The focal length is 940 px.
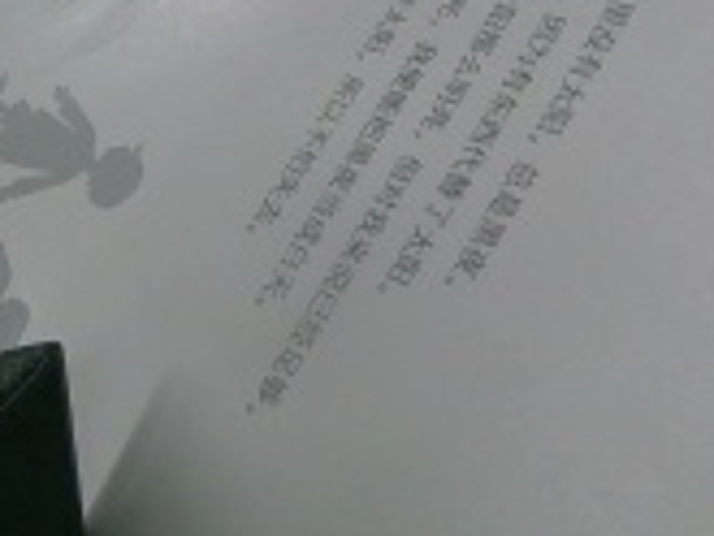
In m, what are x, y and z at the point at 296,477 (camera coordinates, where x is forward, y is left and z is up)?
(0.086, 0.006, -0.019)

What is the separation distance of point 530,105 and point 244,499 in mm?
52

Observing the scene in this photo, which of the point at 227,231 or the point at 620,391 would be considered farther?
the point at 227,231

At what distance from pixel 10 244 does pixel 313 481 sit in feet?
0.181

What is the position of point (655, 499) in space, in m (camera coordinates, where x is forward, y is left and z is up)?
(0.072, -0.024, -0.018)

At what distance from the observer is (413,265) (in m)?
0.100

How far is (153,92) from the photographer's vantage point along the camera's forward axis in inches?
4.68

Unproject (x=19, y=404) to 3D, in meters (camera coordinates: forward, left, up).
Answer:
(0.083, 0.030, -0.012)

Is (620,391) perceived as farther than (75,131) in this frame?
No

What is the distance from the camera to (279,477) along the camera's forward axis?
8.6cm

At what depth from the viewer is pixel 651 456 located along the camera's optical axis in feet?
0.242

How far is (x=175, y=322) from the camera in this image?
0.327 ft

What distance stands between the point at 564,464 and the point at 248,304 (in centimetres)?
3.9

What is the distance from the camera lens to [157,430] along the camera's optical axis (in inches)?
3.73

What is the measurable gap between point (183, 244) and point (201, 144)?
0.012 meters

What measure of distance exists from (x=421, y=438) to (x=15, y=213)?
0.062m

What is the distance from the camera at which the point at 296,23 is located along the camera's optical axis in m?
0.112

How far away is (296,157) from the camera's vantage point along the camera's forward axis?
0.113 m

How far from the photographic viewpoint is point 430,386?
0.093 meters

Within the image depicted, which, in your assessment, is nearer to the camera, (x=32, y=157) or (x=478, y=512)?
(x=478, y=512)
